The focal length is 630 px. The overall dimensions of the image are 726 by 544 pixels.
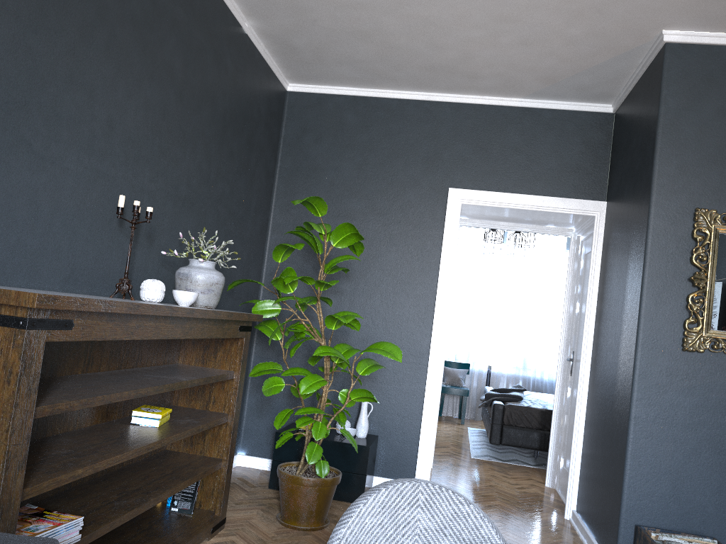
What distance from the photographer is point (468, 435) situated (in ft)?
24.8

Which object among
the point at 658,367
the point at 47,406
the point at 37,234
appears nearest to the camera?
the point at 47,406

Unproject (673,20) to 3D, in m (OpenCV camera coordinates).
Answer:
(1.66, -1.40, 3.36)

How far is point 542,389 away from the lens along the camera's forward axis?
8.83 m

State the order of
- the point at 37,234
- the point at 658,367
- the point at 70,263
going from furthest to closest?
the point at 658,367 → the point at 70,263 → the point at 37,234

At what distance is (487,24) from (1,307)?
3.03 m

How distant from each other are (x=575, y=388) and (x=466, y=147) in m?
2.12

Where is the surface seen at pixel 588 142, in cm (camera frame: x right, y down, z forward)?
(166, -103, 462)

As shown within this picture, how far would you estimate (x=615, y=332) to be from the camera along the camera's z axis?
12.7ft

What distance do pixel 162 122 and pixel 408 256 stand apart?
221cm

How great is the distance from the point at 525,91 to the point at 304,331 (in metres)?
2.41

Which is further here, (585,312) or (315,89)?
(315,89)

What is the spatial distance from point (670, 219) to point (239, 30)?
109 inches

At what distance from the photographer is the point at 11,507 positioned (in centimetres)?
168

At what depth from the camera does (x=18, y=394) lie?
5.43ft

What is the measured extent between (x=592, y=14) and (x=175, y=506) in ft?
11.3

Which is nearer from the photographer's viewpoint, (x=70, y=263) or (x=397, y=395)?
(x=70, y=263)

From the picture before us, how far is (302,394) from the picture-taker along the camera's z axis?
3446 millimetres

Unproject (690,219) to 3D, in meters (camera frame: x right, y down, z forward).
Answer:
(1.77, -0.34, 3.40)

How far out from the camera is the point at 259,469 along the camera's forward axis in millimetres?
4728

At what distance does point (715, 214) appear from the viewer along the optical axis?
336 cm

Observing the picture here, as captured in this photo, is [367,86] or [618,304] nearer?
[618,304]

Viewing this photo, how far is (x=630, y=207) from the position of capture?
12.6ft
